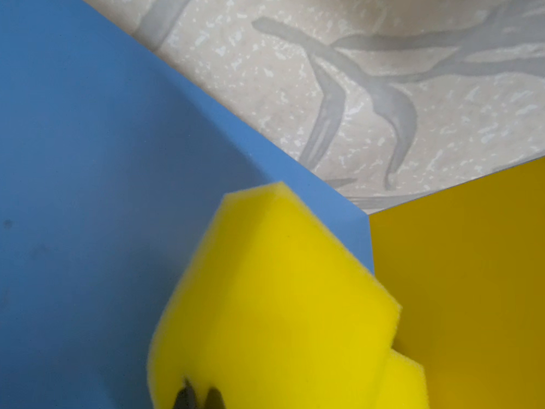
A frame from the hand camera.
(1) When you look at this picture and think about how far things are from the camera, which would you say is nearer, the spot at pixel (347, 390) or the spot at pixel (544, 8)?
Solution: That's the spot at pixel (347, 390).
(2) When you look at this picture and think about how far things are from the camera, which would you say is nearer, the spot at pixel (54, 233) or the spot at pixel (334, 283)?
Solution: That's the spot at pixel (54, 233).
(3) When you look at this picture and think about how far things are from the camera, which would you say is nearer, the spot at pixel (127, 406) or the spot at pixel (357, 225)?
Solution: That's the spot at pixel (127, 406).
